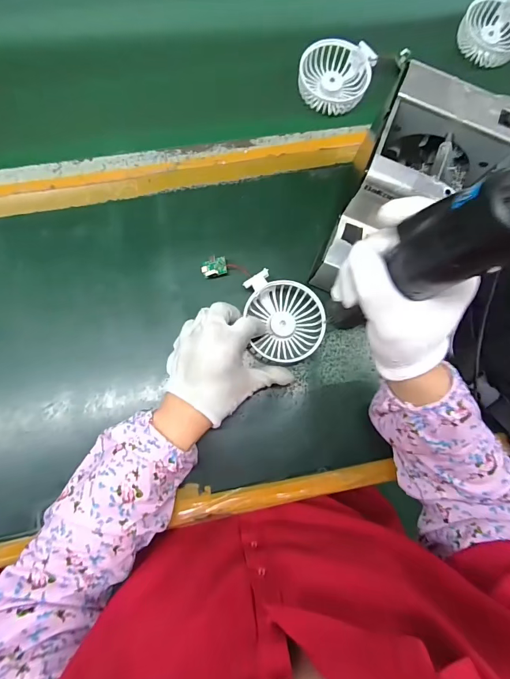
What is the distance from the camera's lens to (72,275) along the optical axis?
0.441m

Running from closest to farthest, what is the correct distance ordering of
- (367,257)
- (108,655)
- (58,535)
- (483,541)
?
(367,257) → (108,655) → (483,541) → (58,535)

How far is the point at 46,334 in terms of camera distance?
0.424 m

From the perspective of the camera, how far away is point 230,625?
0.857 feet

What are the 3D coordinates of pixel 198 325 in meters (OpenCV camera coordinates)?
(-0.058, -0.014, 0.378)

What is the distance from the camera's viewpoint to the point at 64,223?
1.459 ft

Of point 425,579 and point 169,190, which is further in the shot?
point 169,190

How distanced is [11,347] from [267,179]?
359 mm

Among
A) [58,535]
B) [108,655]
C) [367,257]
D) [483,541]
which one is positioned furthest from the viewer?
[58,535]

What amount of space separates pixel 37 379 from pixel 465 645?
43.3cm

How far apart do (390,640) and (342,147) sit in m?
0.488

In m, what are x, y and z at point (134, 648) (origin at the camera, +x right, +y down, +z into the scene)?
(-0.083, 0.212, 0.256)

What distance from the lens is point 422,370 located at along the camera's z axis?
263mm

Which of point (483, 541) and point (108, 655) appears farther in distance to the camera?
point (483, 541)

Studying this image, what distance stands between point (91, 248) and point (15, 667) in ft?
1.268

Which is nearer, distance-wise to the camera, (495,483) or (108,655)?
(108,655)

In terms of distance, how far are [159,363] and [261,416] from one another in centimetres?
13.0

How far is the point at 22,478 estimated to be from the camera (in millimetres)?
396

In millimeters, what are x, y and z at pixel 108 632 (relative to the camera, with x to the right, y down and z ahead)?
(-107, 214, 272)

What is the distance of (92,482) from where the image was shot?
1.148 feet

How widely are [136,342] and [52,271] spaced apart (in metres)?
0.132

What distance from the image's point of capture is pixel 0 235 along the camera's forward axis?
43.8 cm

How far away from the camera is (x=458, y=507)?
0.322m
